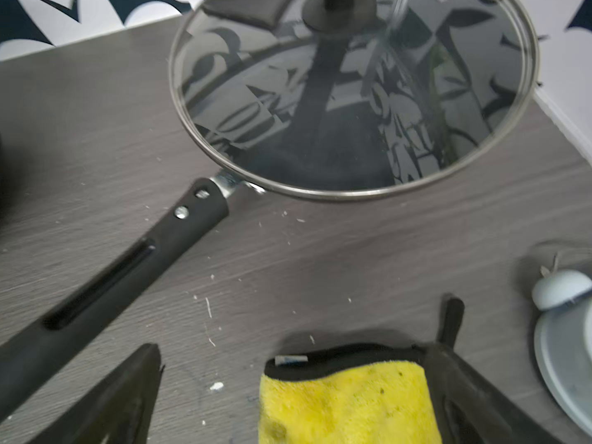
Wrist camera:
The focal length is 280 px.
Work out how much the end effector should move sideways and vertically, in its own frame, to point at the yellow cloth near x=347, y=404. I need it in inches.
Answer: 1.2 to the right, then 4.3 down
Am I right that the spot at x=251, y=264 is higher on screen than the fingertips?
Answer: yes
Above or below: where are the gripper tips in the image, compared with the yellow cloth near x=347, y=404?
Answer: above
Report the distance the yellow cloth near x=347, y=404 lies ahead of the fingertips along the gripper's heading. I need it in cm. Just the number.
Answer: 4.6
